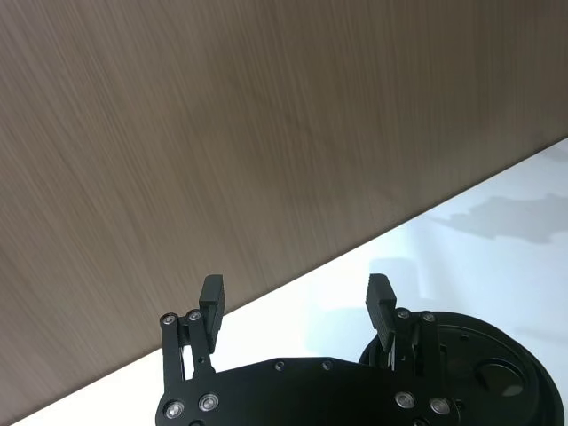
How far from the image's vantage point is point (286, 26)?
13.66 inches

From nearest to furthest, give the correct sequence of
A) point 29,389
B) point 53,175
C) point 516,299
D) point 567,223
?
point 53,175 < point 516,299 < point 29,389 < point 567,223

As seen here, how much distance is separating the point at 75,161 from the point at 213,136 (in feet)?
0.413

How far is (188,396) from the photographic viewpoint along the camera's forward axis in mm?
125

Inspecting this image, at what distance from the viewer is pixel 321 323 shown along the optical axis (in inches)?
14.29

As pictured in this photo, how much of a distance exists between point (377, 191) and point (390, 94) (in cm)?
12.2

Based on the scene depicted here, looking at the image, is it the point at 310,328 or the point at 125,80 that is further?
the point at 310,328

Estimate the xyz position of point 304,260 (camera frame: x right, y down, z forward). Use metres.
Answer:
(0.028, 0.058, 0.447)

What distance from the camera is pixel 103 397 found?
1.159 ft

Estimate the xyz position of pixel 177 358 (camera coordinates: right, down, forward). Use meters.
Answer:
(-0.044, 0.060, 0.144)

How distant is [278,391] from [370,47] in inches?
15.04

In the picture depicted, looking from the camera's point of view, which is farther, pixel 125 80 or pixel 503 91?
pixel 503 91

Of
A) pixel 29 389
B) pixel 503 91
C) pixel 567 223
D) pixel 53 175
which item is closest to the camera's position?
pixel 53 175

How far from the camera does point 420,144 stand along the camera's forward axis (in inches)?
18.45

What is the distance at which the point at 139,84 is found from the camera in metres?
0.309

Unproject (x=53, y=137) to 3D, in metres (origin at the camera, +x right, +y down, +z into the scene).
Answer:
(-0.195, -0.066, 0.294)

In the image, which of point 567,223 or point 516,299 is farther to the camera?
point 567,223

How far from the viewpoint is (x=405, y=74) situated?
0.424 m

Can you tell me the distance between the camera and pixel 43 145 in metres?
0.293

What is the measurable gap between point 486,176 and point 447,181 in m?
0.088

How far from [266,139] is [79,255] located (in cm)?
21.8

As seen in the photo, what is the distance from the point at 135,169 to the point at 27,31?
0.130 meters

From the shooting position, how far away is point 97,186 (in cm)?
32.0
